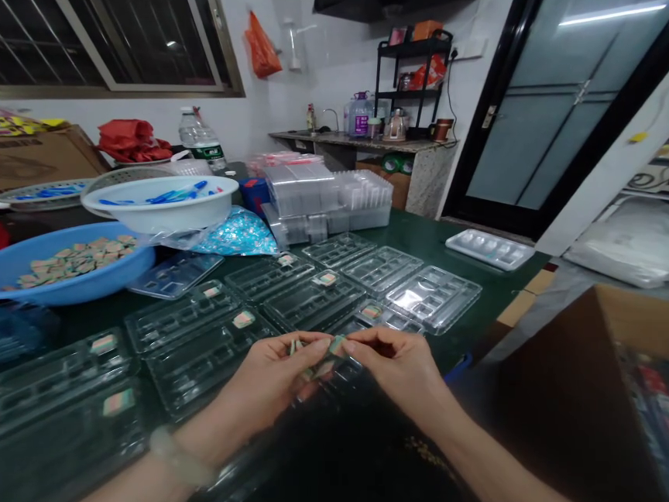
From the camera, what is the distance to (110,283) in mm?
445

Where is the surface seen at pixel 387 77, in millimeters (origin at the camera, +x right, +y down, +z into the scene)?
(338, -1469, 1444)

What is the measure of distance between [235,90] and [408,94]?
4.388 feet

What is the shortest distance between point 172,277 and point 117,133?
3.312ft

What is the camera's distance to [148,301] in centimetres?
45.5

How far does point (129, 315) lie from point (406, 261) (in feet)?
1.71

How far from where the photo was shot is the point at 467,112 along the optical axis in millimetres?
1400

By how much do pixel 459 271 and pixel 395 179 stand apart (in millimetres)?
1370

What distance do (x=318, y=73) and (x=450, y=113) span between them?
1206 mm

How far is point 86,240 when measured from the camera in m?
0.58

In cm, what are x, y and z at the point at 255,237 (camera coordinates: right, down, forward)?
(-18.0, -4.1, 56.2)

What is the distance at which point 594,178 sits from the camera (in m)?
1.22

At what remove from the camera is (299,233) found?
1.925 feet

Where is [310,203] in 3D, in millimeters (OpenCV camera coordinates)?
(-51, -141, 526)

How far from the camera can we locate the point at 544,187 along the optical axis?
4.845 feet

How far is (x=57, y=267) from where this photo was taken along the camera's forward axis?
0.52 m

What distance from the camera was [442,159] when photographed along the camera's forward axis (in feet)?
4.94

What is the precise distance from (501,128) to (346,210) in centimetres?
165.5
